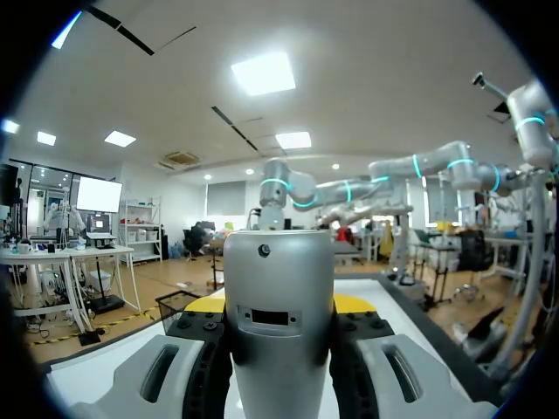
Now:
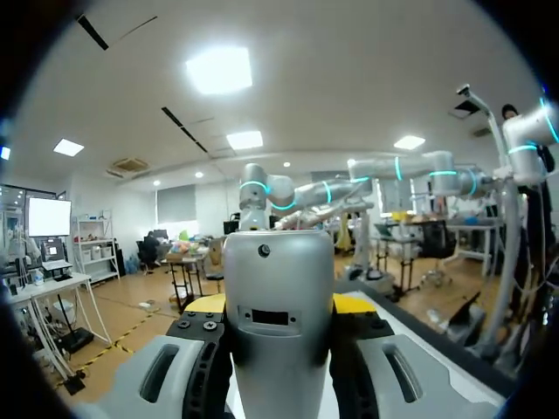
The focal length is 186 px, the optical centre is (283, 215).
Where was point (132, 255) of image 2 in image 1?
[177, 242]
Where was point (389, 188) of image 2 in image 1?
[435, 198]
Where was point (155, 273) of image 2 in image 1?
[198, 260]
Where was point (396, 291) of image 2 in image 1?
[427, 301]
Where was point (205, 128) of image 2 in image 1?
[255, 127]
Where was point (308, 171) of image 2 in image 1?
[357, 174]
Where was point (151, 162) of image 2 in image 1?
[202, 157]
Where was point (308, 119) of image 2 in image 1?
[353, 121]
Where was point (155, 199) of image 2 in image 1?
[205, 192]
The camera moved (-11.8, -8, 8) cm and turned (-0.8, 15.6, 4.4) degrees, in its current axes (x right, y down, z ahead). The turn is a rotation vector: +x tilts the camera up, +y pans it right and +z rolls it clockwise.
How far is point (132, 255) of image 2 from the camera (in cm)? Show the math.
In image 1: (177, 242)
Lens distortion: too large to triangulate
Depth ≈ 376.5 cm
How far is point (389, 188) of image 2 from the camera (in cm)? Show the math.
In image 1: (435, 198)
Lens distortion: too large to triangulate
Depth ≈ 458.5 cm
